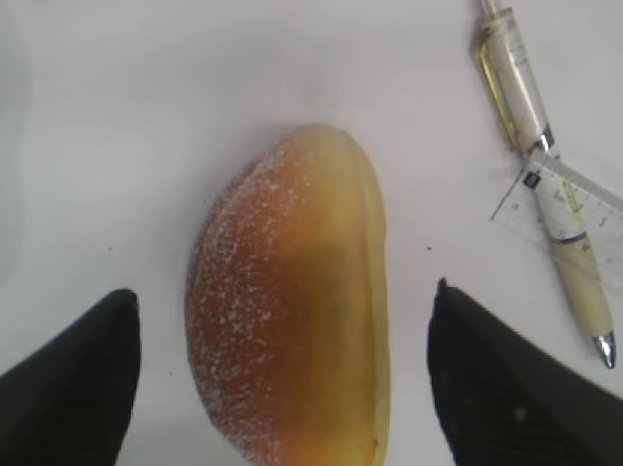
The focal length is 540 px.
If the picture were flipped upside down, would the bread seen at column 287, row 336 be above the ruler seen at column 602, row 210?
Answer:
yes
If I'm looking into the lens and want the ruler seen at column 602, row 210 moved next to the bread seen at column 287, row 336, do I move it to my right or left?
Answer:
right
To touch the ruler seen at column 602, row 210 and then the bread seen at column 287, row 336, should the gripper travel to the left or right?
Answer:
left
